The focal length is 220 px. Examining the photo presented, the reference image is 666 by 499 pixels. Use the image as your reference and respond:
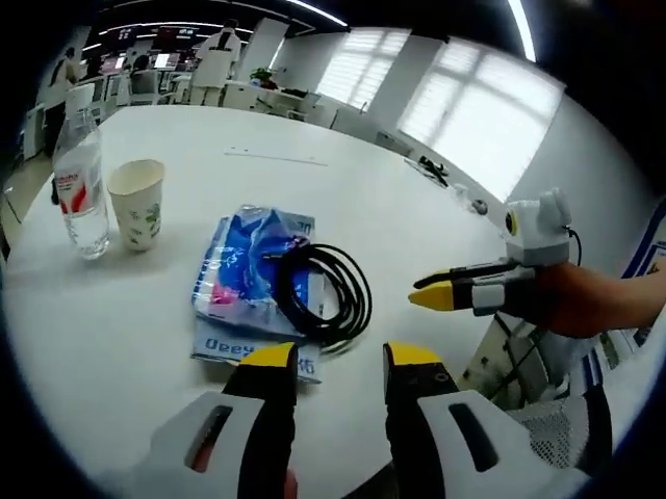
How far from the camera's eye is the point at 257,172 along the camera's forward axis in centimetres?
40.0

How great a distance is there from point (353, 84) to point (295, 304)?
4.259 meters

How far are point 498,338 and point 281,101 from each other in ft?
13.832

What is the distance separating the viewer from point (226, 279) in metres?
0.181

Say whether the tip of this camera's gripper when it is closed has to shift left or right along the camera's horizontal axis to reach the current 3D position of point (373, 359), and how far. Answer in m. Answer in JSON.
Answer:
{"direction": "right", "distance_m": 0.037}

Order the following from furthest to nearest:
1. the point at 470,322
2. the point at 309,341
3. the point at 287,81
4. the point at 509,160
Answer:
the point at 287,81 > the point at 509,160 > the point at 470,322 > the point at 309,341

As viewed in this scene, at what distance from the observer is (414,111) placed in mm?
2488

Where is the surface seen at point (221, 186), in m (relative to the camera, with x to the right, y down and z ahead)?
(-0.196, -0.101, 0.314)

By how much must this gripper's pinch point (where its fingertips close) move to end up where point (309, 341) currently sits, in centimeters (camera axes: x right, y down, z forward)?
(-2.6, 3.4, 6.2)

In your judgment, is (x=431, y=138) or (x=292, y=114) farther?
(x=292, y=114)

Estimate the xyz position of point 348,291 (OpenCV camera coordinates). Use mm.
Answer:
(8, 49, 246)

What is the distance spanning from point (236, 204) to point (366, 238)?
0.732ft

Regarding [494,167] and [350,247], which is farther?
[494,167]

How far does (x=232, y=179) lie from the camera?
344mm

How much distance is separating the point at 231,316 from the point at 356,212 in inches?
13.24

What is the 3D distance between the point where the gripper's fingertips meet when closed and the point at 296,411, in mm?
89

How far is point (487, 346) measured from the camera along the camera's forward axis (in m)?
1.450

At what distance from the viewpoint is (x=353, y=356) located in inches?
7.99

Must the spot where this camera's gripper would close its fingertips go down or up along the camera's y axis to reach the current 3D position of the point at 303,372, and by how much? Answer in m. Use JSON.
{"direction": "down", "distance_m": 0.049}

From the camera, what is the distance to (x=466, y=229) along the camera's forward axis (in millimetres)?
794

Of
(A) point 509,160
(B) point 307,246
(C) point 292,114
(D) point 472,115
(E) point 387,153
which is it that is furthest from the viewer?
(C) point 292,114

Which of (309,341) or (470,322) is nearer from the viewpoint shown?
(309,341)

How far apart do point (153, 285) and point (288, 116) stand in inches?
127.73

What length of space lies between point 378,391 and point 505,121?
2849 millimetres

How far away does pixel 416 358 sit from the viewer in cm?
9.3

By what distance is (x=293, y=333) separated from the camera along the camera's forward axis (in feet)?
0.582

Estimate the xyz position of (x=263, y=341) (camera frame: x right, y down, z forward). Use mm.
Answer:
(-64, 77, 164)
